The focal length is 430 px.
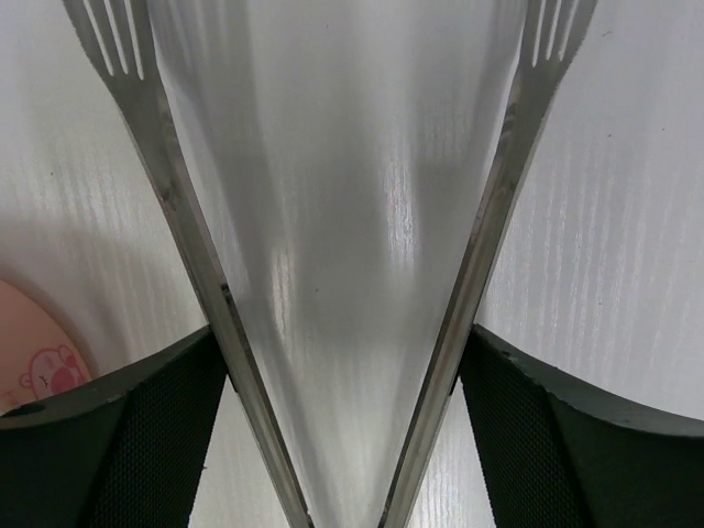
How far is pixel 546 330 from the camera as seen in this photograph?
0.152 meters

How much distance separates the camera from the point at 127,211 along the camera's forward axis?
0.454ft

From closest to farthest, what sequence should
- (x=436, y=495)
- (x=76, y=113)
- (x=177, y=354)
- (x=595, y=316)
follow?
1. (x=177, y=354)
2. (x=76, y=113)
3. (x=595, y=316)
4. (x=436, y=495)

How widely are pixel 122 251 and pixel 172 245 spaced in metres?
0.017

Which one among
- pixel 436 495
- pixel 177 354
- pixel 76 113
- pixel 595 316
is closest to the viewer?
pixel 177 354

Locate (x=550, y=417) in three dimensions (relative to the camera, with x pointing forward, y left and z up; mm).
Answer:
(82, -38, -29)

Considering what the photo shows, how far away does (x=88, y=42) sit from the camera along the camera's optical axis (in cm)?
12.1

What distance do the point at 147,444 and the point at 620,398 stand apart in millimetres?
95

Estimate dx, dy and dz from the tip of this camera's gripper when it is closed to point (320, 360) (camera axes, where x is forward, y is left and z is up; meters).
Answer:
(0.006, 0.008, -0.013)

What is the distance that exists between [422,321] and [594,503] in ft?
0.282

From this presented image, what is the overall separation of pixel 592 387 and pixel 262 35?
0.406ft

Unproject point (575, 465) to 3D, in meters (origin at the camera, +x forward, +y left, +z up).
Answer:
(0.073, -0.038, -0.034)

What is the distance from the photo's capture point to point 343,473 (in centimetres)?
17.2

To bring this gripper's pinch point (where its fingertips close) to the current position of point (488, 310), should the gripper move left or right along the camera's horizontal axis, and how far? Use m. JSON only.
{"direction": "right", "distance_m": 0.051}

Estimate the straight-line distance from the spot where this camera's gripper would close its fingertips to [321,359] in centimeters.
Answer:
1.6

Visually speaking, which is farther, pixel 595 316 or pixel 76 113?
pixel 595 316

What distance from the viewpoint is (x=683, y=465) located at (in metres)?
0.050

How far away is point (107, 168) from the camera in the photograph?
0.440ft

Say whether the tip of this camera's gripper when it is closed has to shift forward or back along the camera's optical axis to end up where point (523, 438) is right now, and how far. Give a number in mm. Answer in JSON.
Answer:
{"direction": "back", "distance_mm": 54}

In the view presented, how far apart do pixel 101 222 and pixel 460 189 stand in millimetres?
116

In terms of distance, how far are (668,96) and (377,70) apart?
0.088 metres

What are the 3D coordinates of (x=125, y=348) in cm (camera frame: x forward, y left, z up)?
(15.4, 8.1, -2.9)

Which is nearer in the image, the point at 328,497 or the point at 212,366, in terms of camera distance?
the point at 212,366

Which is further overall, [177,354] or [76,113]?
[76,113]

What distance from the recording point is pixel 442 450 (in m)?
0.168

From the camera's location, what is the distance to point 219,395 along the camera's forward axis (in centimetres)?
13.7

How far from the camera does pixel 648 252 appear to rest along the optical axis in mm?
143
